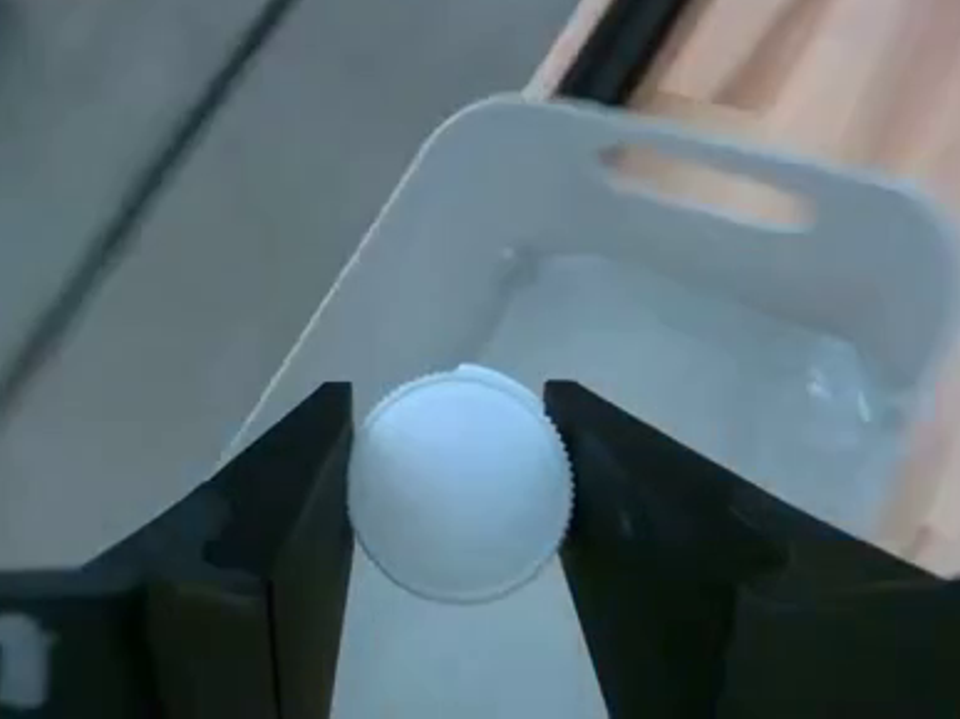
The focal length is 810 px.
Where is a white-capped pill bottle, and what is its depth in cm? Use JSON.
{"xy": [455, 487], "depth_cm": 8.8}
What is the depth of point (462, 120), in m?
0.228
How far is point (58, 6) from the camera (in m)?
2.368
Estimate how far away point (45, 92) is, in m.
2.173
